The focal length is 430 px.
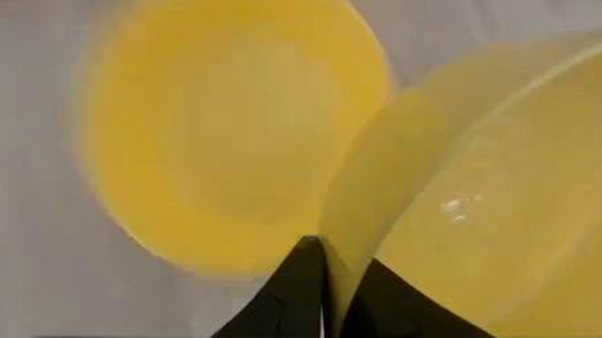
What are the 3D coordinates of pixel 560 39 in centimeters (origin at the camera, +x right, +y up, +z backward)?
(11.8, 5.9, -20.3)

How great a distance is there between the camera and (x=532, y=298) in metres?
0.14

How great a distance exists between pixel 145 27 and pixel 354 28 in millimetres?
81

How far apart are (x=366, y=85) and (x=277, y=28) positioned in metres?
0.05

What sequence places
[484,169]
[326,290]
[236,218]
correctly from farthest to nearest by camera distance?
1. [236,218]
2. [484,169]
3. [326,290]

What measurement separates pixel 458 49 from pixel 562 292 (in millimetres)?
116

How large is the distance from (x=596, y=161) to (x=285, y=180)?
0.379ft

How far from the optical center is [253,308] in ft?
0.22

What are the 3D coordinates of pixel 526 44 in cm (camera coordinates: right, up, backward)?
(10.0, 5.5, -19.8)

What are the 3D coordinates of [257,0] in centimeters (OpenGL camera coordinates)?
(-1.8, 6.9, -17.6)

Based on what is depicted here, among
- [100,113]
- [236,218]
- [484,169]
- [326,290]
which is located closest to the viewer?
[326,290]

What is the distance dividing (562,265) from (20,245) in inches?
9.22

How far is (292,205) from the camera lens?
7.50 inches

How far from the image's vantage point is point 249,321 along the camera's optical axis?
6.2cm

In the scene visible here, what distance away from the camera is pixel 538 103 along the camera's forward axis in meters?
0.12

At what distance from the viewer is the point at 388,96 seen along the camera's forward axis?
16.5 centimetres

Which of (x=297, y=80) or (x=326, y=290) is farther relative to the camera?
(x=297, y=80)

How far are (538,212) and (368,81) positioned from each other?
76 mm

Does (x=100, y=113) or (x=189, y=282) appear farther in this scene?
(x=189, y=282)

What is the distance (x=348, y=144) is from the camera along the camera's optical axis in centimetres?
19.3

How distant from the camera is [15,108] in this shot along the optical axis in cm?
20.5

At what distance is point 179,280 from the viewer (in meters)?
0.21

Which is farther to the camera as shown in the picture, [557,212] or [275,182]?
[275,182]
